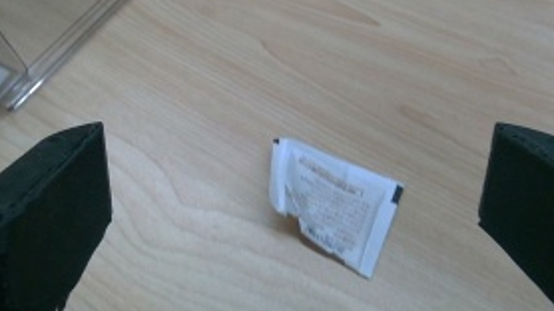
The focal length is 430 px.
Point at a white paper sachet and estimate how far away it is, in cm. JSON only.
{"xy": [331, 206], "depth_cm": 20.4}
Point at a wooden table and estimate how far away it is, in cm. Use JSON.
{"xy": [393, 44], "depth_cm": 26.5}
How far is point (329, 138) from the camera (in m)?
0.231
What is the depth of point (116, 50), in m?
0.269
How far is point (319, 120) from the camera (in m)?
0.238
